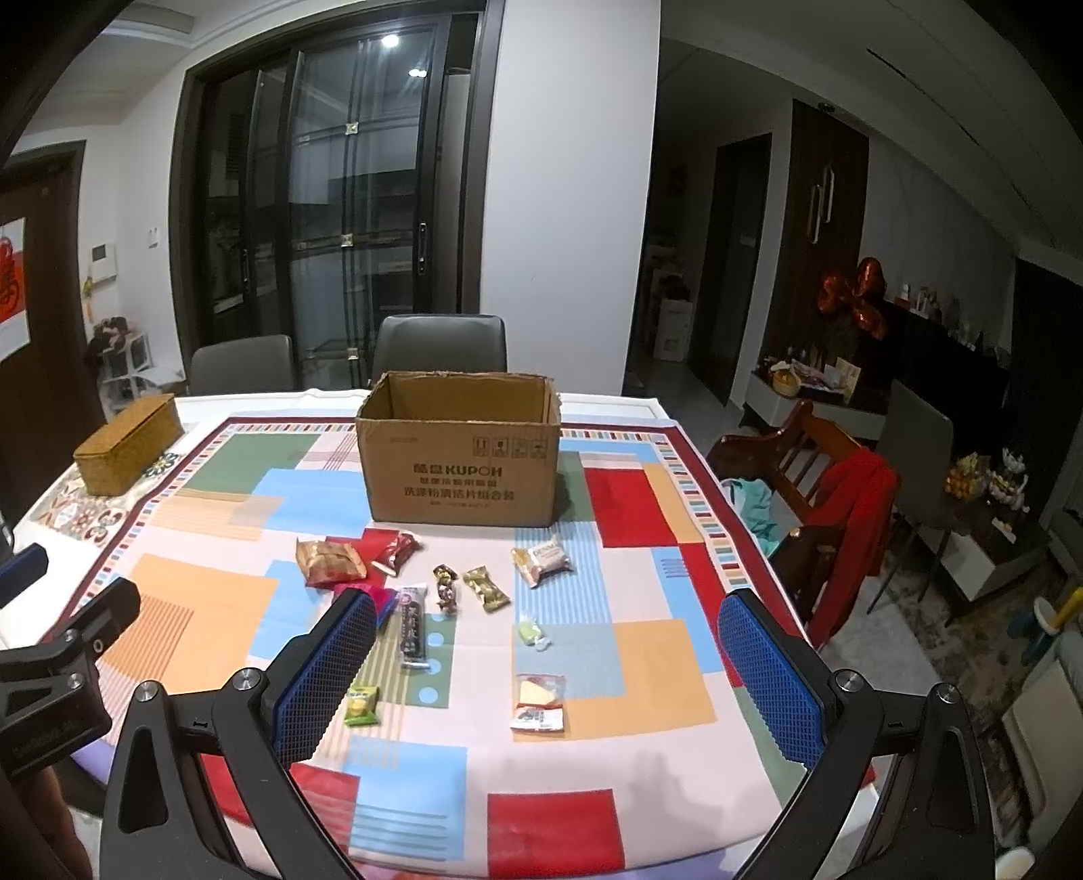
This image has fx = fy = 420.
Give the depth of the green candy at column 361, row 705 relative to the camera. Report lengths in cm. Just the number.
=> 28.6
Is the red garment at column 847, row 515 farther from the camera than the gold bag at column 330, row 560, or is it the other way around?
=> red garment
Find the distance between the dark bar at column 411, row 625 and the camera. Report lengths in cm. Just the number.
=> 36.5
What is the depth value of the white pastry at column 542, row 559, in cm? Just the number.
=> 44.5
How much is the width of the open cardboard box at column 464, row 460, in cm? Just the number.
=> 22.9
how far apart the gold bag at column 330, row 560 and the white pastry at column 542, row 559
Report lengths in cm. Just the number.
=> 23.3
